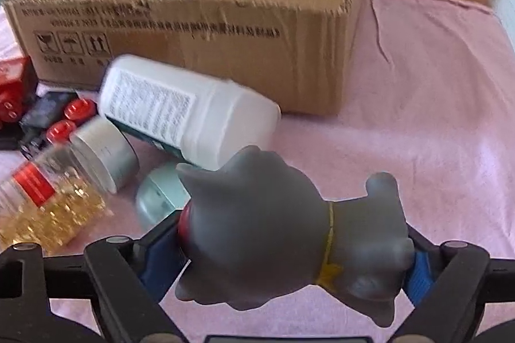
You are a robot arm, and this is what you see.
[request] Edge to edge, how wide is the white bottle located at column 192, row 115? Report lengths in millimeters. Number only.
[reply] 40
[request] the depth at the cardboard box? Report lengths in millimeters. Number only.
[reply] 230
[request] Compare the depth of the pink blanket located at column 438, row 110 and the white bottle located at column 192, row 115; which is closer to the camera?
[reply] white bottle
